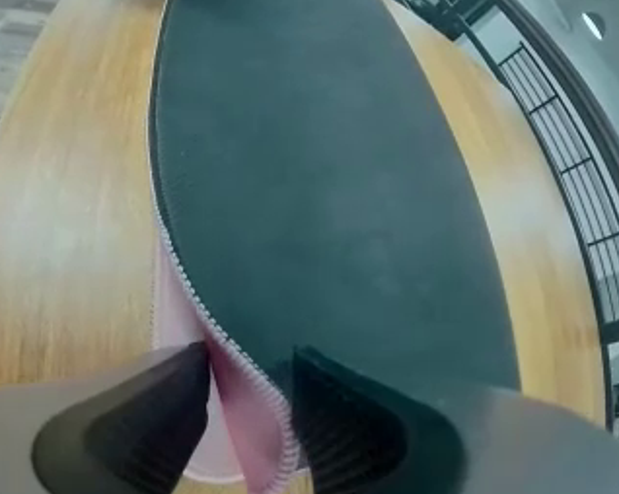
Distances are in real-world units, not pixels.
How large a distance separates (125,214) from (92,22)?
0.13 meters

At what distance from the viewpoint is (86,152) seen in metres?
0.10

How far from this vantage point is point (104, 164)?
0.11m

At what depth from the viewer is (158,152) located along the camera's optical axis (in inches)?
4.62

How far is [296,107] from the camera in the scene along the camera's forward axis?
0.15 m

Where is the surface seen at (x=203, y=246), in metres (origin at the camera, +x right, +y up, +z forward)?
(-0.043, 0.000, 0.116)

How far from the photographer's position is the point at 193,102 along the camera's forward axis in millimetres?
124

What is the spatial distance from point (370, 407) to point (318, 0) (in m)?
0.26

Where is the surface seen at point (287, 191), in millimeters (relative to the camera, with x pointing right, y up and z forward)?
(-10, 26, 136)

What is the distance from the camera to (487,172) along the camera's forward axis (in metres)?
0.39

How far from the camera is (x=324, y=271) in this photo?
0.14m

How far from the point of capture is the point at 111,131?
112 mm

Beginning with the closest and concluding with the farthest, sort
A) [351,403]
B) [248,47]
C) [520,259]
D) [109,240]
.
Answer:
[351,403] → [109,240] → [248,47] → [520,259]

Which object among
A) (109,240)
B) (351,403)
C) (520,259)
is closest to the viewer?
(351,403)

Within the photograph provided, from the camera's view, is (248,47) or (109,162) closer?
(109,162)

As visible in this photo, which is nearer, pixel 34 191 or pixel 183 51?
pixel 34 191

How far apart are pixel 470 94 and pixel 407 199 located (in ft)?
1.54

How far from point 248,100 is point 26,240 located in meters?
0.12

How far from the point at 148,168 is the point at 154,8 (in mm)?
133

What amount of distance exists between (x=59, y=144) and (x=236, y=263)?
0.10 metres

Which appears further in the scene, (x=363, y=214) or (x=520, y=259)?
(x=520, y=259)

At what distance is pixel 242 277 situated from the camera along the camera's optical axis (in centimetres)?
11.9

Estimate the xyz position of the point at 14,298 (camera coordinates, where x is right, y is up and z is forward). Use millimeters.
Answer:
(-105, -24, 76)
